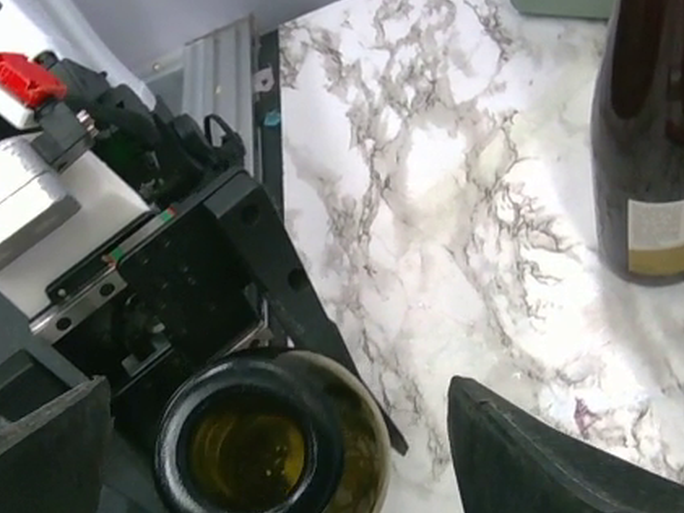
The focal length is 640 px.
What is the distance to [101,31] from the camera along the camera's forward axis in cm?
78.2

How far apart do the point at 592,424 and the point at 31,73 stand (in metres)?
0.37

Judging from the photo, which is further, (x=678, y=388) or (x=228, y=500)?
(x=678, y=388)

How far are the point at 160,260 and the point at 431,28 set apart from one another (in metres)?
0.51

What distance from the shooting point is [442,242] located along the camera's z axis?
52.4 cm

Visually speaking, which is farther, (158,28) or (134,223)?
(158,28)

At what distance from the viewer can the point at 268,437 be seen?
0.18 m

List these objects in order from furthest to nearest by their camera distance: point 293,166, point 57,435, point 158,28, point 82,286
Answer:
point 158,28
point 293,166
point 82,286
point 57,435

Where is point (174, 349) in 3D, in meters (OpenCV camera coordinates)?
(-0.069, 0.038, 0.255)

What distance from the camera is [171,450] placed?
6.92 inches

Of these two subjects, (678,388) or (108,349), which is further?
(678,388)

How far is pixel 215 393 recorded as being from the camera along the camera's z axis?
181 mm

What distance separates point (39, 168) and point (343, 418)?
11.5 cm

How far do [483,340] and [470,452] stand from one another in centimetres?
35.1

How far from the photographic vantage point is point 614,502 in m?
0.07

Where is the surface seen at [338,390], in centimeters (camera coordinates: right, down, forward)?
(-0.1, 4.0, 18.7)

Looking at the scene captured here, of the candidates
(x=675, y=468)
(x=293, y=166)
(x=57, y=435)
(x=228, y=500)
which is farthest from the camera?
(x=293, y=166)

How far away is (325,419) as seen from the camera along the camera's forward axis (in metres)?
0.17

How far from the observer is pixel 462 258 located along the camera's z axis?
0.51m

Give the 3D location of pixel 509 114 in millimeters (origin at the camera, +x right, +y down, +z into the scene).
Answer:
(143, -121, 567)

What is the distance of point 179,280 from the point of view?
0.797ft

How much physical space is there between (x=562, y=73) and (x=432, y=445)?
0.34 m

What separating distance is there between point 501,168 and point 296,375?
1.316ft
